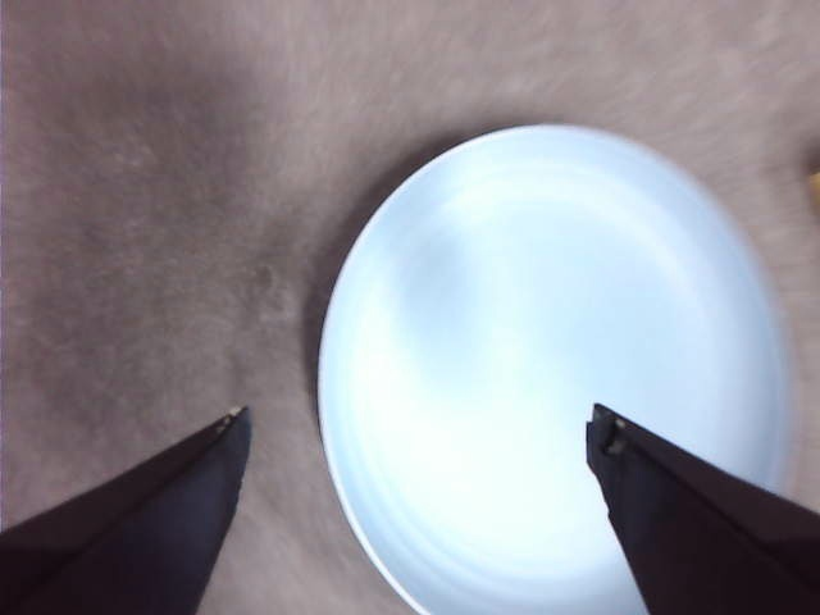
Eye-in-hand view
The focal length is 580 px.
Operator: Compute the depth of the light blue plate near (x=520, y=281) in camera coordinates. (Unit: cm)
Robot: About 24.6 cm
